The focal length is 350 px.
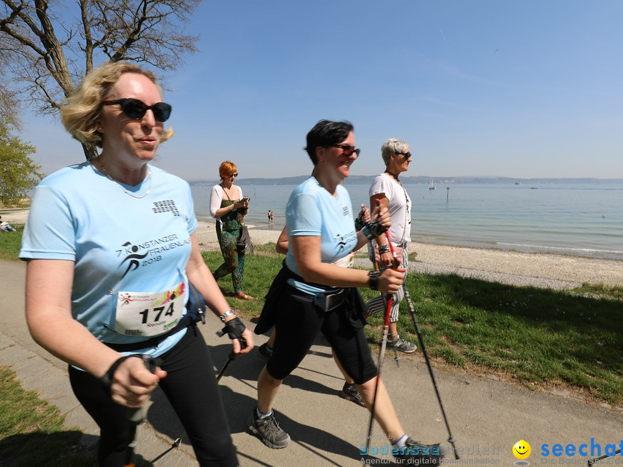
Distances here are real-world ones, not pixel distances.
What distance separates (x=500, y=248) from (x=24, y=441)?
71.7 feet

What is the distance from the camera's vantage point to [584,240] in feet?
72.7

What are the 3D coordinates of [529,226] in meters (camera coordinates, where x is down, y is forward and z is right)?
(-0.55, 28.29, 17.69)

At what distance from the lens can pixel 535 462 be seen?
8.53 feet

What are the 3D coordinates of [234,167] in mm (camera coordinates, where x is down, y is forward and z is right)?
(-1126, 5982, -1316)

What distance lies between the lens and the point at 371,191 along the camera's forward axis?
13.8ft

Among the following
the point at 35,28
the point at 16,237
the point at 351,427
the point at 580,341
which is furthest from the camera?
the point at 16,237

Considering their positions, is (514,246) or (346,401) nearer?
(346,401)

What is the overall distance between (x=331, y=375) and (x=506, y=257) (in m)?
15.3

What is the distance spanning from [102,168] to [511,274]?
11.9m

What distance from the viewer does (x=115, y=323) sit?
4.90ft

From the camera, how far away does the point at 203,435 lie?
1725 millimetres

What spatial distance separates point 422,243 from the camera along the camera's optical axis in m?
20.7

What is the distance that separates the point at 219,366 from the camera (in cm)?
396

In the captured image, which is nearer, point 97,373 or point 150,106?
point 97,373

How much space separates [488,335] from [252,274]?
4906mm

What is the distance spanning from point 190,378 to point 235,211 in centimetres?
448

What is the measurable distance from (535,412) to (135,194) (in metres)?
3.63

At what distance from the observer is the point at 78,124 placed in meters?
1.53

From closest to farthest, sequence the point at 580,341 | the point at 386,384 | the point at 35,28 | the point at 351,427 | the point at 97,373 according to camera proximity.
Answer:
the point at 97,373
the point at 351,427
the point at 386,384
the point at 580,341
the point at 35,28

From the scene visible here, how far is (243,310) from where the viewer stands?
5.71 m

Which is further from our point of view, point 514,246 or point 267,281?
point 514,246

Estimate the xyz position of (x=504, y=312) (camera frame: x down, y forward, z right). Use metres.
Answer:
(1.22, 5.41, 3.00)
